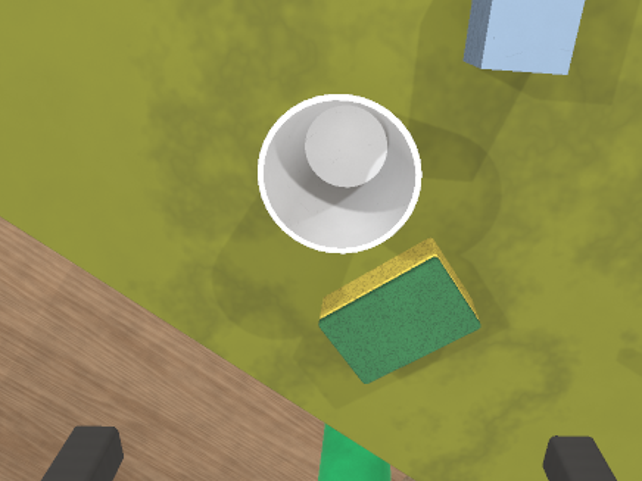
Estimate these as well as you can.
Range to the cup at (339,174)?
It's roughly 33.8 cm from the lens.
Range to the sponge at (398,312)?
It's roughly 33.5 cm from the lens.
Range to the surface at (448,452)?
It's roughly 42.6 cm from the lens.
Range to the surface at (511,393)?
It's roughly 39.7 cm from the lens.
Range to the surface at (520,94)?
It's roughly 31.1 cm from the lens.
